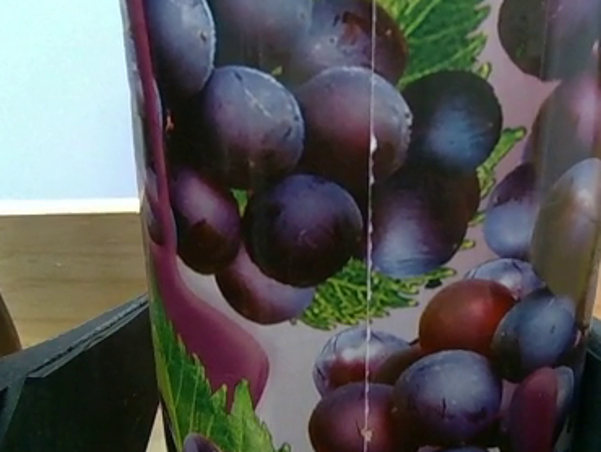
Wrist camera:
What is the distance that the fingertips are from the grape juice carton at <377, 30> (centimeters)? 9.0 centimeters
